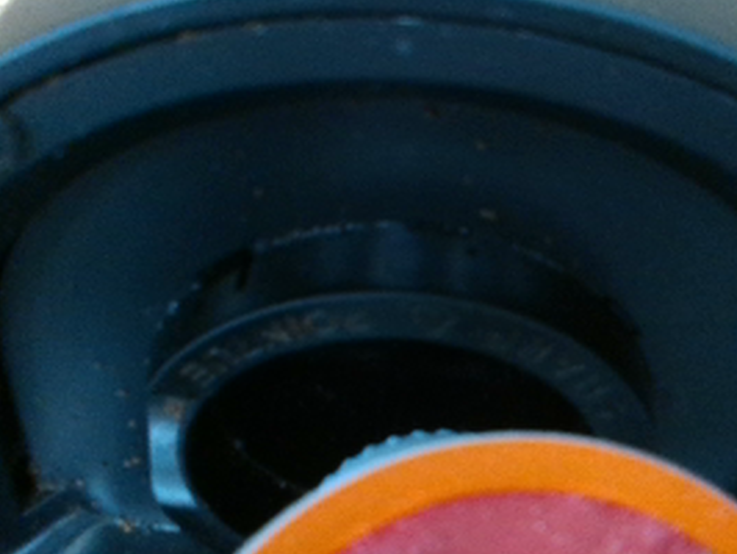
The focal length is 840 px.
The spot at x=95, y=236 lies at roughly nine centimetres from the camera.
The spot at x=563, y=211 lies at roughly eight centimetres from the camera.
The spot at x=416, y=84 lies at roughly six centimetres from the camera.
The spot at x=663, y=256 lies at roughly eight centimetres from the camera.
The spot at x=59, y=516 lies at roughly twelve centimetres from the camera.
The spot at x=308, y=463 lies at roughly twelve centimetres from the camera.
